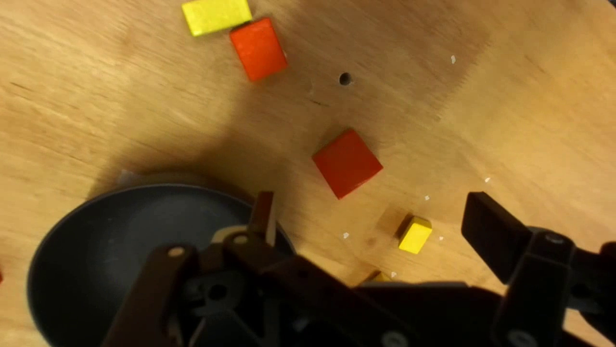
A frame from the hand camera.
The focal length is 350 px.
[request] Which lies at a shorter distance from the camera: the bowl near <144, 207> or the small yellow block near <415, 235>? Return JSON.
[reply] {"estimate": "bowl"}
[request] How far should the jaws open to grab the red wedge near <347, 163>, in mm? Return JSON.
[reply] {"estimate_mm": 40}
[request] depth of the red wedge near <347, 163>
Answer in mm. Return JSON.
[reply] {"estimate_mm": 264}
